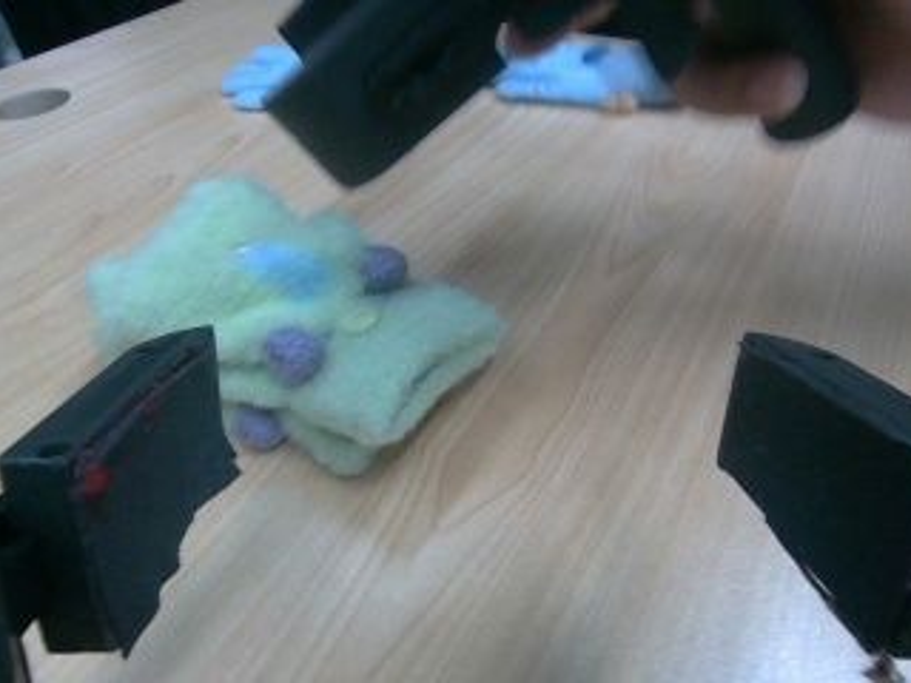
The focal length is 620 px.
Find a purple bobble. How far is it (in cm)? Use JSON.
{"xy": [291, 342], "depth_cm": 16.3}
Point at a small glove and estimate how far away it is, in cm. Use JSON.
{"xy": [351, 342], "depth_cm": 17.1}
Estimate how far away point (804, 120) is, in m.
0.177
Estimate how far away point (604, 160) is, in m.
0.301
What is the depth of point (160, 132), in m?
0.356
